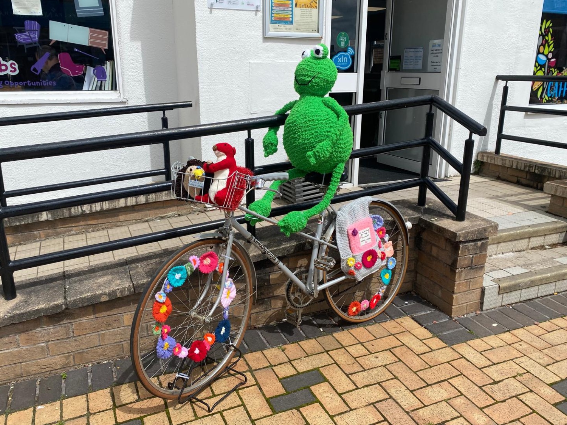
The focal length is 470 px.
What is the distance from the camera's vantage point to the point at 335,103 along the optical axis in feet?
8.73

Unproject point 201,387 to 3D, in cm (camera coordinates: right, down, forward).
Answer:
(-47, 100, 266)

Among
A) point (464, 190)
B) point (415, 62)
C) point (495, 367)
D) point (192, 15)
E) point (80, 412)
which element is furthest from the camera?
point (415, 62)

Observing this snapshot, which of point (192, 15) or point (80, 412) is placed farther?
point (192, 15)

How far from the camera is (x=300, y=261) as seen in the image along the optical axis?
10.7ft

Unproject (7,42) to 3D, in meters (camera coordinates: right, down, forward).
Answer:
(-2.69, -1.65, 4.49)

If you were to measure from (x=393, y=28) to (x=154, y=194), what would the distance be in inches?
161

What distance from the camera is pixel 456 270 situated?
338cm

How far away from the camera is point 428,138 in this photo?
354 cm

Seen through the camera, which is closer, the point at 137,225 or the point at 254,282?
the point at 254,282

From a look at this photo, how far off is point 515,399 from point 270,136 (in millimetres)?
2057

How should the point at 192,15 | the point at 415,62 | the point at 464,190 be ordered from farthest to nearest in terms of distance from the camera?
the point at 415,62 → the point at 192,15 → the point at 464,190

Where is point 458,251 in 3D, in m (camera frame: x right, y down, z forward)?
(1.25, 0.28, 3.34)

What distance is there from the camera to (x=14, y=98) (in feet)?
14.6

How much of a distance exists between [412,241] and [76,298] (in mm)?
2472

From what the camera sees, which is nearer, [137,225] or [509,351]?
[509,351]

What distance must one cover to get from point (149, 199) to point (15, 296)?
6.99ft

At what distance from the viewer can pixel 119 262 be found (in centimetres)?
297

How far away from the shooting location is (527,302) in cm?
374

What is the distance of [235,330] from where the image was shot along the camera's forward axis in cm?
303

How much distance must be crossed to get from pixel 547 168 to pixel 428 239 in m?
2.79

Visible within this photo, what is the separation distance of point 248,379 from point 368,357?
2.61 feet

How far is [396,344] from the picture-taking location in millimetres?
3148
